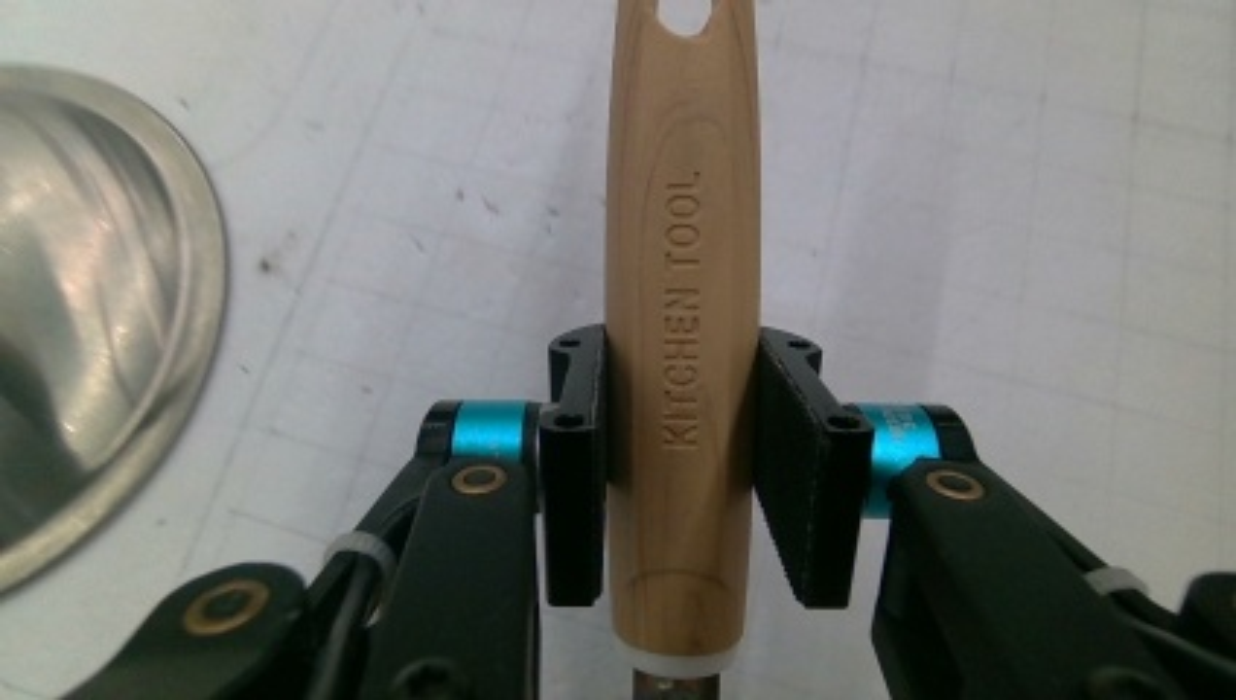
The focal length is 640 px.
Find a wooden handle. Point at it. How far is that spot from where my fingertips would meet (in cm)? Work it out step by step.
Where the fingertips would meet: pixel (672, 392), depth ≈ 11.4 cm
Wooden handle: pixel (683, 115), depth ≈ 8.4 cm
Ahead = object depth − fingertip depth = 8.4 − 11.4 = -3.0 cm
Right of the fingertips ≈ -0.1 cm
Down from the fingertips ≈ -3.9 cm
Straight-line distance = √(ahead² + right² + down²) = √((-3.0)² + (-0.1)² + (-3.9)²) = 4.9 cm
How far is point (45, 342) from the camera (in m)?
0.155
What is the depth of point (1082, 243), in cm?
15.9
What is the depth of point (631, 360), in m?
0.083
